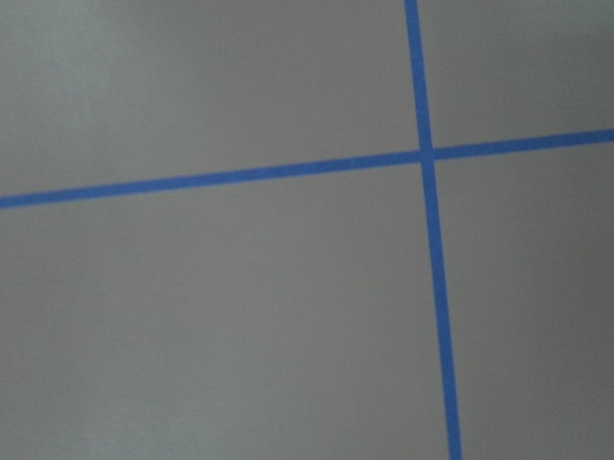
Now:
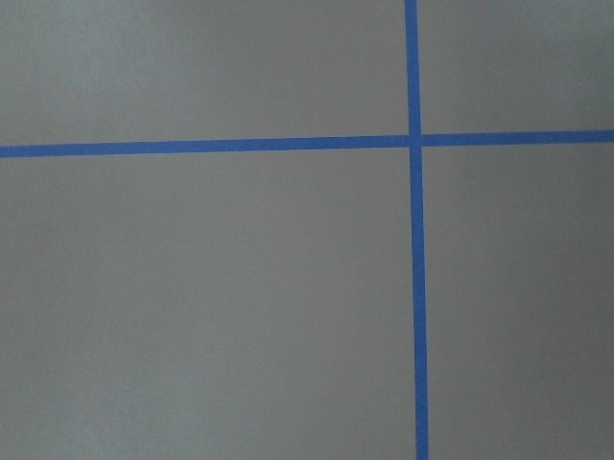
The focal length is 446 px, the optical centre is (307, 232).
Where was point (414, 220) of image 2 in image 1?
[433, 239]
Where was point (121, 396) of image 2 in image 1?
[143, 447]
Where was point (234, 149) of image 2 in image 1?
[238, 180]
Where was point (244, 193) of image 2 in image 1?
[252, 225]
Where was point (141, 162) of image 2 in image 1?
[143, 202]
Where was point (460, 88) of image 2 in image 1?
[468, 97]
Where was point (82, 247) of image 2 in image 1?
[90, 296]
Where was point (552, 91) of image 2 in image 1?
[565, 91]
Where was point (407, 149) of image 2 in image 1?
[419, 164]
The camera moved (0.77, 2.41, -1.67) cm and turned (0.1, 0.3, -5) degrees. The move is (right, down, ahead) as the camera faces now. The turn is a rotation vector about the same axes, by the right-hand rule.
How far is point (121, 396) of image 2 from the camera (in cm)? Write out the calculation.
Same point in image 1: (143, 447)
Lens distortion: small
With the camera's turn undone = (143, 447) rotated by (-0.1, -0.3, 5) degrees = (122, 433)
Parallax in y = 433 − 396 = 37 px
Pixels from centre = 433 − 232 = 201 px
Depth = (focal length × move down − pixels from centre × move ahead) ÷ parallax = (446 × 2.41 − 201 × (-1.67)) ÷ 37 = (1074.86 − (-335.67)) ÷ 37 = 1410.53 ÷ 37 = 38.1 cm
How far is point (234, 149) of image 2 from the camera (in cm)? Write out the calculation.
Same point in image 1: (238, 180)
Lens distortion: small
With the camera's turn undone = (238, 180) rotated by (-0.1, -0.3, 5) degrees = (240, 175)
Parallax in y = 175 − 149 = 26 px
Pixels from centre = 175 − 232 = -57 px
Depth = (focal length × move down − pixels from centre × move ahead) ÷ parallax = (446 × 2.41 − (-57) × (-1.67)) ÷ 26 = (1074.86 − 95.19) ÷ 26 = 979.67 ÷ 26 = 37.7 cm
